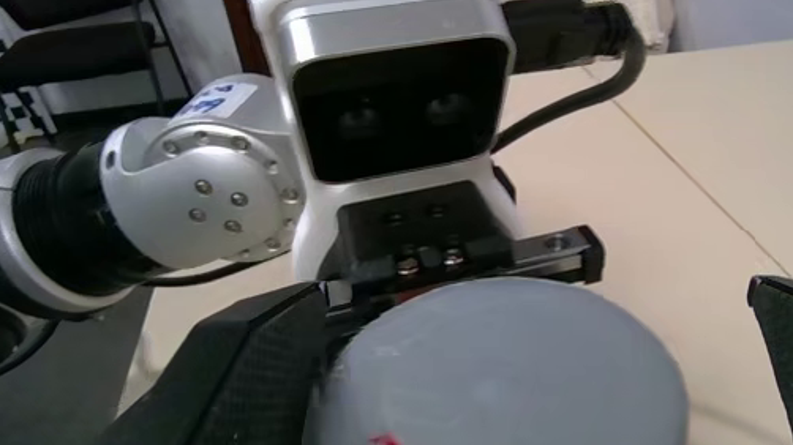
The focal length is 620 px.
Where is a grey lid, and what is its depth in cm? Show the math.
Pixel: (528, 381)
Edges: (323, 435), (684, 435)
Apparent size = 684 − 323 = 361 px
Actual size ≈ 4.5 cm
Depth = focal length × actual size / apparent size = 620 × 4.5 / 361 = 7.7 cm
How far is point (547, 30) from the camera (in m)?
0.14
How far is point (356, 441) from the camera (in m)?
0.08
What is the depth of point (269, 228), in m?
0.22
